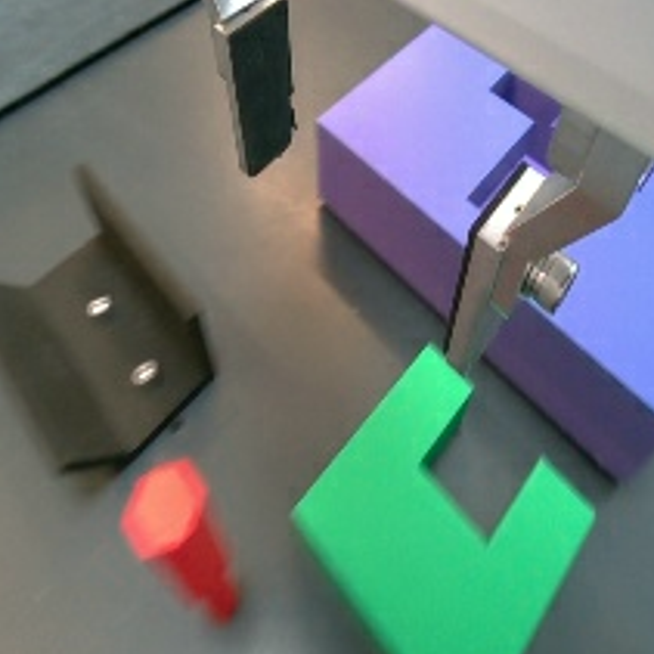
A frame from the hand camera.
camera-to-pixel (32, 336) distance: 27.3cm.
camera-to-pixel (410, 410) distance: 24.3cm.
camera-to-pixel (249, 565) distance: 23.8cm.
